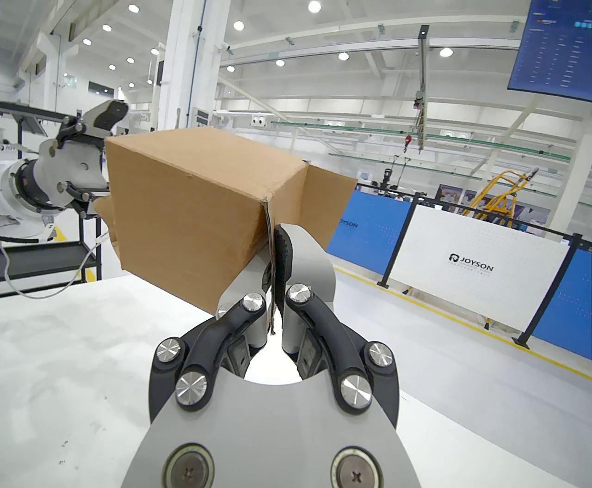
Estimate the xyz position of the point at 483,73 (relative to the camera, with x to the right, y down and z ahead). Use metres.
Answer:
(3.468, -2.813, 3.584)

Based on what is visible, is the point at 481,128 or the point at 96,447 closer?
the point at 96,447

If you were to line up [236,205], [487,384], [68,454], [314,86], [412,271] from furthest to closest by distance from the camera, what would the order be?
[314,86], [412,271], [487,384], [68,454], [236,205]

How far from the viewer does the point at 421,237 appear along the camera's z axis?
239.7cm

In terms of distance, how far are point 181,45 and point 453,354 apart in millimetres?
4959

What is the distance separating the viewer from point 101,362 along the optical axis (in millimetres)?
342

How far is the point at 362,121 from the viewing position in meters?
5.195

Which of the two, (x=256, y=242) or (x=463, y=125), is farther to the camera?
(x=463, y=125)

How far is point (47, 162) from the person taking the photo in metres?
0.233

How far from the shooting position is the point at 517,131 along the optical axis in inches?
158.23

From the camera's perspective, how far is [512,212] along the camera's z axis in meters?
2.095

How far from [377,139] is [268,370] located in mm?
5789

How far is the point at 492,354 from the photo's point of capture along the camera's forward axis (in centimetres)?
172.4

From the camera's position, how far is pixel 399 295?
2458mm

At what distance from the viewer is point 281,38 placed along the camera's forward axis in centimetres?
403.7

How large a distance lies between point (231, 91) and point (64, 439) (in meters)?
6.982

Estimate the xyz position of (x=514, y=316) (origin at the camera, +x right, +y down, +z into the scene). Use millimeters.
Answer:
(2237, 777, 2023)

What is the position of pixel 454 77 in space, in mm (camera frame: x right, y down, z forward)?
(3180, -2928, 3930)

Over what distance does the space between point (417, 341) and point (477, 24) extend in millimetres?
3851

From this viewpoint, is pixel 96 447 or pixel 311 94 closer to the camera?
pixel 96 447

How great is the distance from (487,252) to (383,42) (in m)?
3.371

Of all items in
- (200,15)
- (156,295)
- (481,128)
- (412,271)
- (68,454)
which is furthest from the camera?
(481,128)

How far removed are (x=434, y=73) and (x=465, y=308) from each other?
423.9 centimetres
